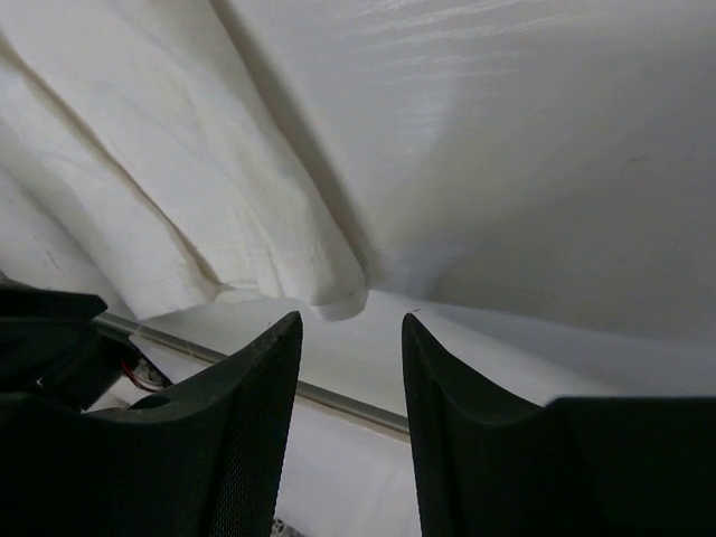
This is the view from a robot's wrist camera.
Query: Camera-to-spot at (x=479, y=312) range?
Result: 14.3 cm
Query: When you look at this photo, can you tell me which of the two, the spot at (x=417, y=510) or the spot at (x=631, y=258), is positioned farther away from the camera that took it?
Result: The spot at (x=417, y=510)
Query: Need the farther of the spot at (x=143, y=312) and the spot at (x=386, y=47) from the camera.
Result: The spot at (x=143, y=312)
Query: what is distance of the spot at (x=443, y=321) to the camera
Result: 15.7 cm
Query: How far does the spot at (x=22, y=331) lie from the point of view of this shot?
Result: 25.3 cm
